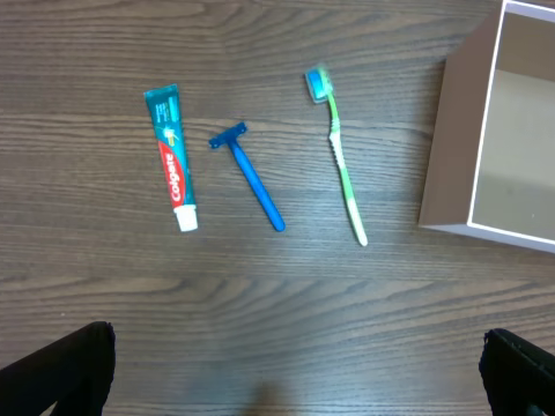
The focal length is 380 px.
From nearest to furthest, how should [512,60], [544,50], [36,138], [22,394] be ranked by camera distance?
[22,394] → [544,50] → [512,60] → [36,138]

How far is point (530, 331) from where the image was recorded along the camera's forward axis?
37.0cm

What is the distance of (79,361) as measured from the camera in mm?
83

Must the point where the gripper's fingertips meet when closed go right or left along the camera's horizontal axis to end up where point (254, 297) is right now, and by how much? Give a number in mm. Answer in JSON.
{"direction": "left", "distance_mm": 27}

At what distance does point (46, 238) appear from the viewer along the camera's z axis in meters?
0.378

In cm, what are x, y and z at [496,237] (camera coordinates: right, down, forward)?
(19.6, 2.6, 32.3)

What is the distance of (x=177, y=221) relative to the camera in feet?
1.240

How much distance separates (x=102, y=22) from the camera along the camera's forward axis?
1.291ft

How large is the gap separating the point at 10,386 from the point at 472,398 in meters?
0.419

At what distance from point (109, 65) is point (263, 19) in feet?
0.539

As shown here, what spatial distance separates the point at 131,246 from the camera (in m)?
0.377

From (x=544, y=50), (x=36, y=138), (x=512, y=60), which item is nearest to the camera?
(x=544, y=50)

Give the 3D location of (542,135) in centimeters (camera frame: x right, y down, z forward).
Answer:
(28.4, -7.8, 38.3)

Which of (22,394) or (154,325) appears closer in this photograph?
(22,394)

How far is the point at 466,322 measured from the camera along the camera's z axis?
0.370m

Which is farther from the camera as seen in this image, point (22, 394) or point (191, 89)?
point (191, 89)

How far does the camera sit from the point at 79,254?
1.236ft

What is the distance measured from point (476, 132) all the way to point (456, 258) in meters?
0.145

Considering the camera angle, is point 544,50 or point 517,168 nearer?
point 544,50

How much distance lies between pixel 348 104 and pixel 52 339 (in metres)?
0.373

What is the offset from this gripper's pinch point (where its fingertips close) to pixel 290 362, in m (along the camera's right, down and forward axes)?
(0.009, 0.118, 0.274)

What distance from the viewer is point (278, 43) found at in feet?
1.284

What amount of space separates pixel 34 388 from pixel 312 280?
1.040ft

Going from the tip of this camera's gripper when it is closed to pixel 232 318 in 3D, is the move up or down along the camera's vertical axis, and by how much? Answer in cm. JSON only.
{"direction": "down", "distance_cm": 7.5}

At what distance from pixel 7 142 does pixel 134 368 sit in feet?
0.836

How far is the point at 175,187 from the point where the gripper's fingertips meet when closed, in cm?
28.9

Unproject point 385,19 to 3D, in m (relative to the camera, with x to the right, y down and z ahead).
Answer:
(0.116, -0.202, 0.393)
